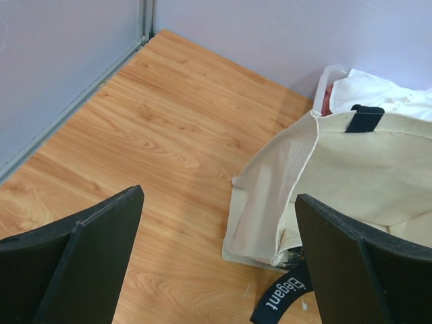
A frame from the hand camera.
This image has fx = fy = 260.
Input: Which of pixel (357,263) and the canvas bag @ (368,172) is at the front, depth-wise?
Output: pixel (357,263)
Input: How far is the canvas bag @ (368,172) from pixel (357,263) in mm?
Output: 359
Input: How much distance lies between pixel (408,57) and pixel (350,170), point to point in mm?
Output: 325
